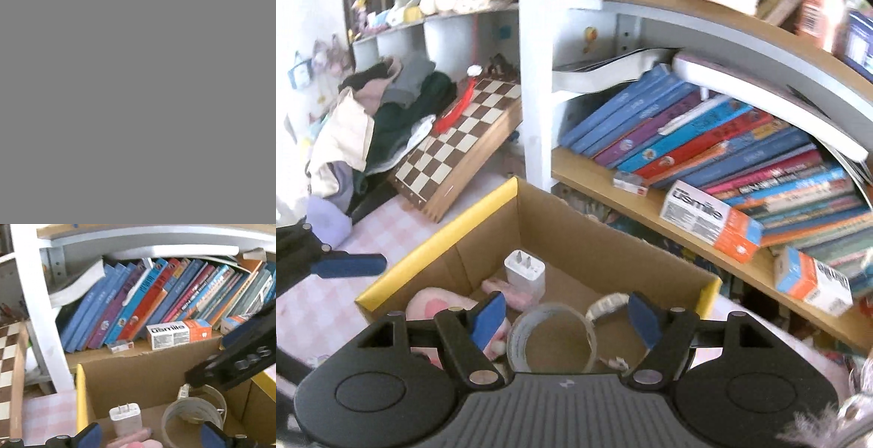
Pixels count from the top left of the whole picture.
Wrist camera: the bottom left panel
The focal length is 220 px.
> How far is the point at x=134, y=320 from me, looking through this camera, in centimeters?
50.7 cm.
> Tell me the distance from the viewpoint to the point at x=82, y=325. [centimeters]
49.0 cm.
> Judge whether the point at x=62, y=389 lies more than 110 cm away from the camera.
No.
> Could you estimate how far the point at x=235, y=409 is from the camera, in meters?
0.317 m.
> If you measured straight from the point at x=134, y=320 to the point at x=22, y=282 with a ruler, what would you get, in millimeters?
266 mm.
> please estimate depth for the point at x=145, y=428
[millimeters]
315 mm.
